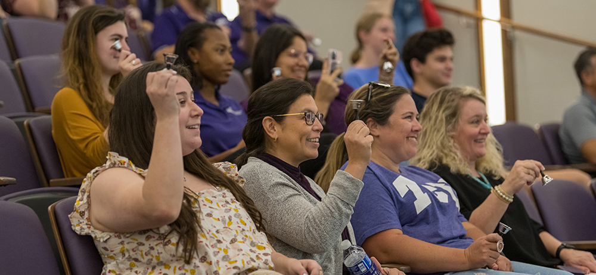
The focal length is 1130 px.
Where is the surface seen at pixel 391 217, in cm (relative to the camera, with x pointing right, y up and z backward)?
(29, -25, -355)

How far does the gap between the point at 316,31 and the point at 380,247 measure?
330 inches

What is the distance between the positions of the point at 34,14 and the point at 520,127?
3.15 m

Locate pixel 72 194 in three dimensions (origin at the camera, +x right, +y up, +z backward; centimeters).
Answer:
(-72, -18, -361)

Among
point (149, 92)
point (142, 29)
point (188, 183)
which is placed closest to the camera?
point (149, 92)

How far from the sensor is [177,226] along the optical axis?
8.46 feet

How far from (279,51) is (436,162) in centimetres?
139

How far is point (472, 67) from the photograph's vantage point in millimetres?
10406

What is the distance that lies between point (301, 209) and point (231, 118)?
2.28 m

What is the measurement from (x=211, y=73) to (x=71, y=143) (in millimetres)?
1198

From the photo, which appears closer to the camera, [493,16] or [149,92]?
[149,92]

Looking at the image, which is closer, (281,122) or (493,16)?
(281,122)

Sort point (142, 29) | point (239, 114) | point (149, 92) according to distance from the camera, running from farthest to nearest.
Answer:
point (142, 29)
point (239, 114)
point (149, 92)

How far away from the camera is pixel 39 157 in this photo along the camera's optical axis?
4223 millimetres

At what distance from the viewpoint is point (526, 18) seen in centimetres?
976

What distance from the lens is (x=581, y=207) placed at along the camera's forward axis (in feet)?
17.7

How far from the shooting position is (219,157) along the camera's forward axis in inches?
177

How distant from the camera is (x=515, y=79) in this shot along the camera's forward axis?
389 inches

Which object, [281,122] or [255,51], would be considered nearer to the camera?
[281,122]

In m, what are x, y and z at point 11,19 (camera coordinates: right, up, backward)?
(-1.58, 0.65, -6.23)

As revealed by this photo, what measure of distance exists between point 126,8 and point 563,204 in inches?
173

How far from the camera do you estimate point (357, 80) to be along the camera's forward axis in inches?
273

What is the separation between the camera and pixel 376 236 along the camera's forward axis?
139 inches
